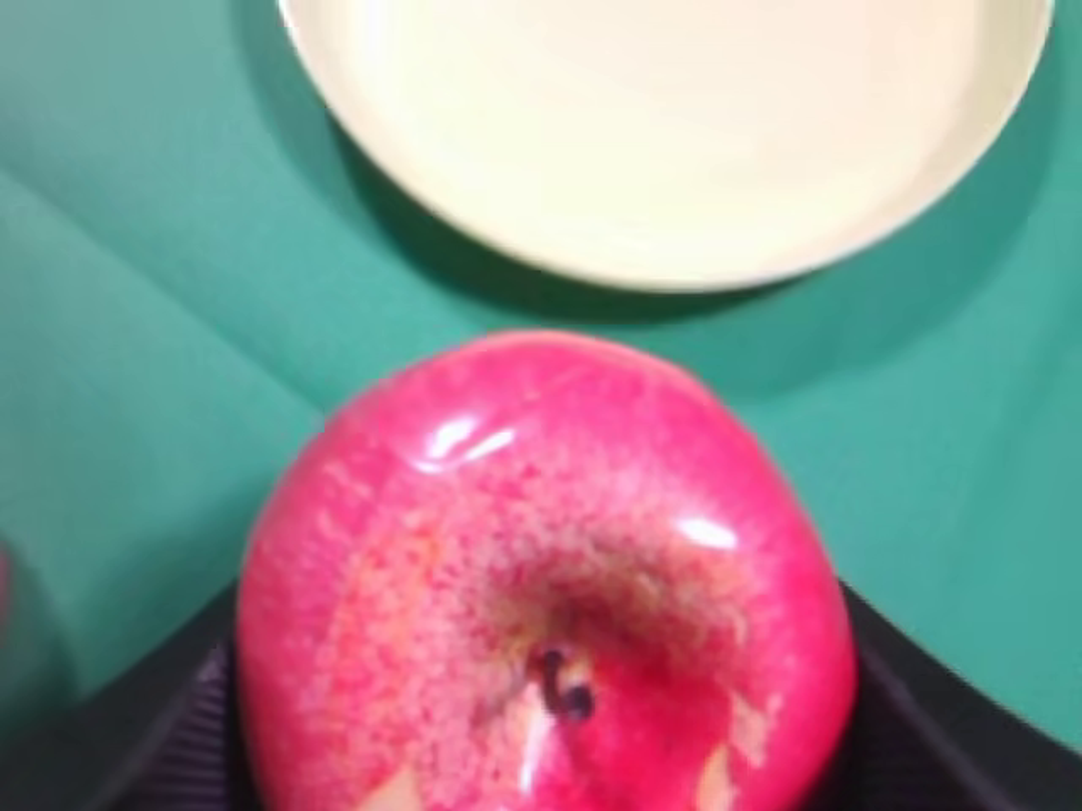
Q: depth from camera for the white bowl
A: 8.7 inches
